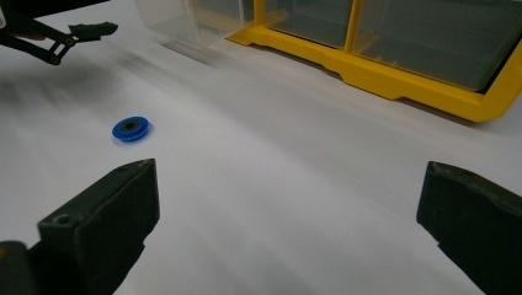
Determine the physical width of the disc. No need to be exact. Don't use digits. Three centimetres.
